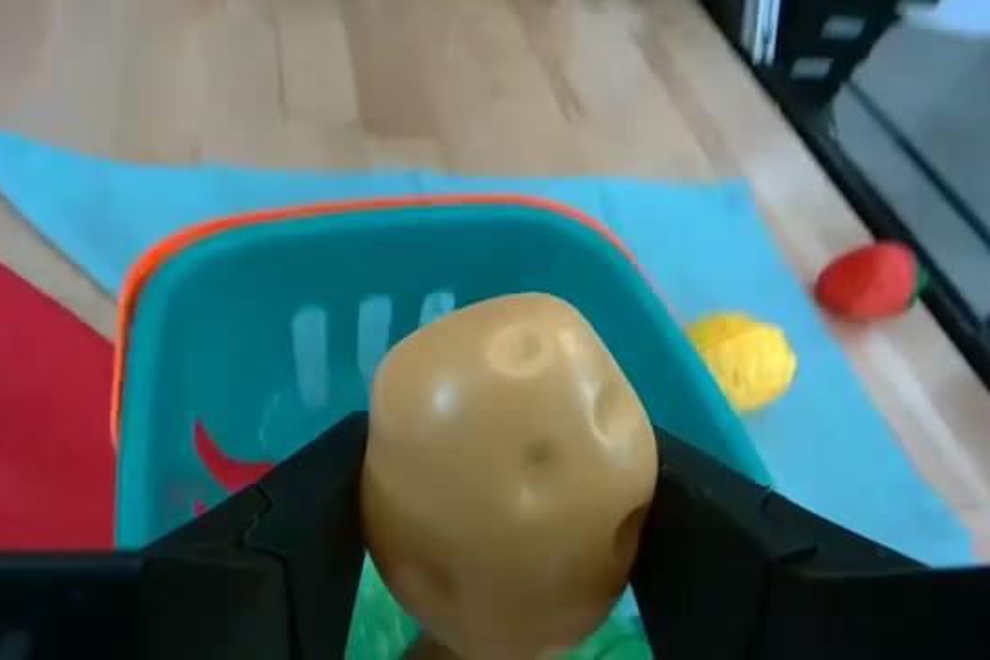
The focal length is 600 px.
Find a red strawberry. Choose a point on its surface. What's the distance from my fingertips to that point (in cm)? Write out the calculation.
Where the fingertips would meet: pixel (493, 440), depth: about 11.0 cm
Red strawberry: pixel (869, 283), depth: about 32.4 cm
Forward = object depth - fingertip depth = 32.4 - 11.0 = 21.4 cm
Right of the fingertips: about 22.8 cm
Down from the fingertips: about -4.9 cm
Total distance = sqrt(forward^2 + right^2 + down^2) = sqrt(21.4^2 + 22.8^2 + (-4.9)^2) = 31.7 cm
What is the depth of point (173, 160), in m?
0.32
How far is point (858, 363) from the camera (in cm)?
32.9
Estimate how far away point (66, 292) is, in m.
0.26
